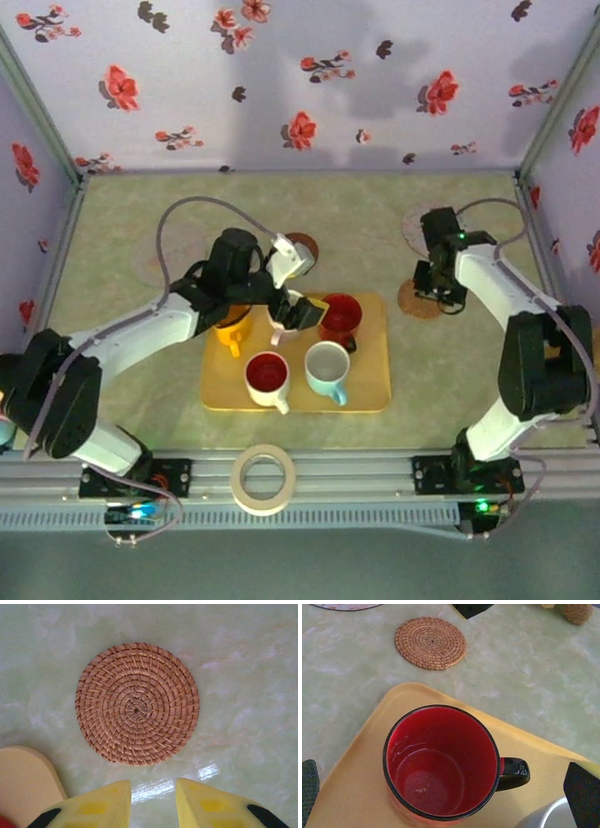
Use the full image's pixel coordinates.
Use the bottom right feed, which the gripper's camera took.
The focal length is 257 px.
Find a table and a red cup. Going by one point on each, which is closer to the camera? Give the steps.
Table: pixel (555, 678), depth ≈ 38.2 cm
Red cup: pixel (439, 764), depth ≈ 26.6 cm
Comparison: 26.6 < 38.2
Answer: red cup
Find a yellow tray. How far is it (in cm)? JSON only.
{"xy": [362, 779], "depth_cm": 25.1}
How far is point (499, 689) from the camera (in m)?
0.35
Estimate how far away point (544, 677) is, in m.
0.38
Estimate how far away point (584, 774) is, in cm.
8.5
